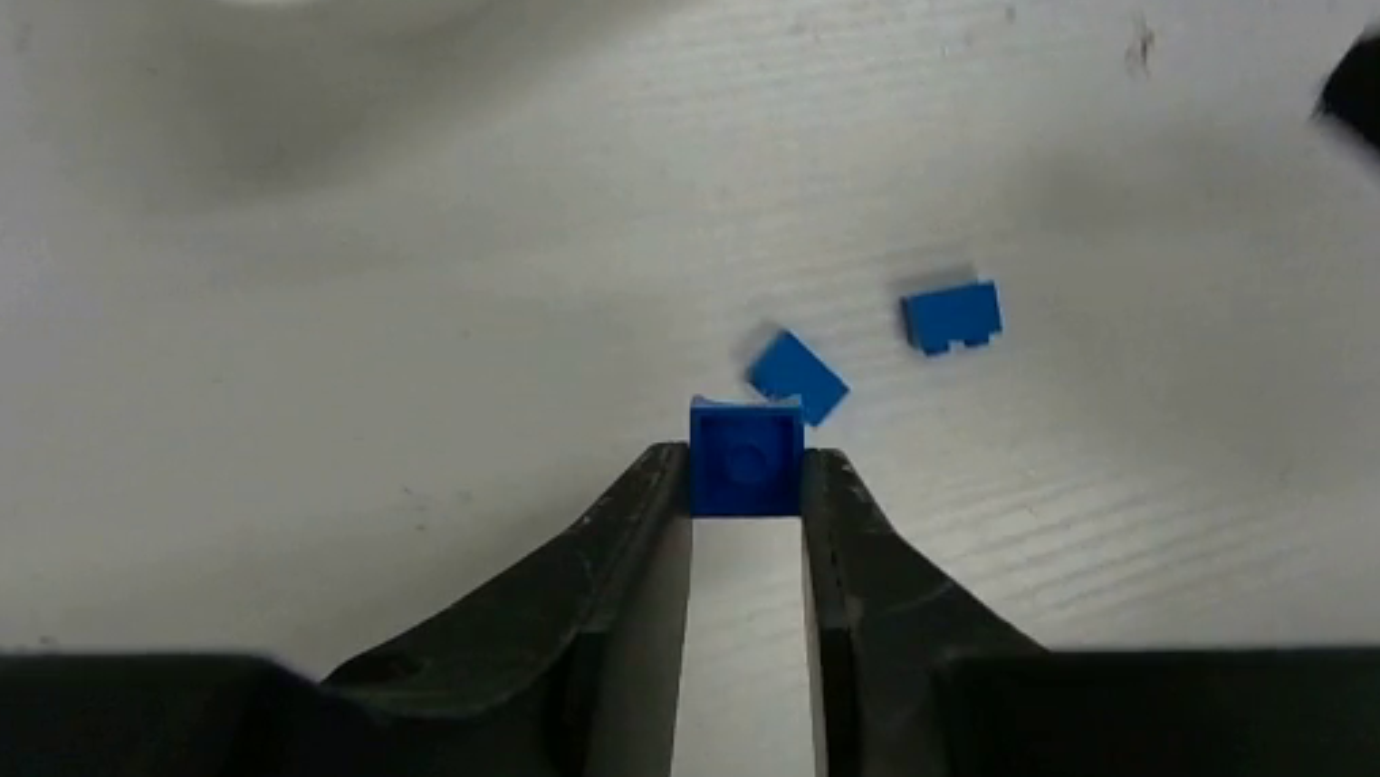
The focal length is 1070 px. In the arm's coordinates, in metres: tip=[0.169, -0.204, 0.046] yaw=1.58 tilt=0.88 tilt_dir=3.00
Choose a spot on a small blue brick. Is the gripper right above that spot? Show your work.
Small blue brick: pixel (789, 373)
Spot straight below the gripper: (763, 470)
Gap right in the picture ≈ 0.010 m
Gap up in the picture ≈ 0.012 m
Picture right, in the arm's axes = (cos(yaw), sin(yaw)) = (cos(1.58), sin(1.58)) = (-0.009, 1.000)
Picture up, in the arm's axes = (-sin(yaw), cos(yaw)) = (-1.000, -0.009)
Move = gap right × picture right + gap up × picture up = 0.010 × (-0.009, 1.000) + 0.012 × (-1.000, -0.009) = (-0.012, 0.010) m
Target = tip + move = (0.169, -0.204) + (-0.012, 0.010) = (0.157, -0.194) m
Length of the move = √((-0.012)² + 0.010²) = 0.016 m
Lined up (within 0.02 m)? 0.016 < 0.02, so yes
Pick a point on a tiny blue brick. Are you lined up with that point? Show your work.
Tiny blue brick: pixel (748, 449)
Spot straight below the gripper: (763, 470)
Gap right in the picture ≈ -0.002 m
Gap up in the picture ≈ 0.003 m
Picture right, in the arm's axes = (cos(yaw), sin(yaw)) = (cos(1.58), sin(1.58)) = (-0.009, 1.000)
Picture up, in the arm's axes = (-sin(yaw), cos(yaw)) = (-1.000, -0.009)
Move = gap right × picture right + gap up × picture up = -0.002 × (-0.009, 1.000) + 0.003 × (-1.000, -0.009) = (-0.003, -0.002) m
Target = tip + move = (0.169, -0.204) + (-0.003, -0.002) = (0.166, -0.206) m
Length of the move = √((-0.003)² + (-0.002)²) = 0.004 m
Lined up (within 0.02 m)? 0.004 < 0.02, so yes
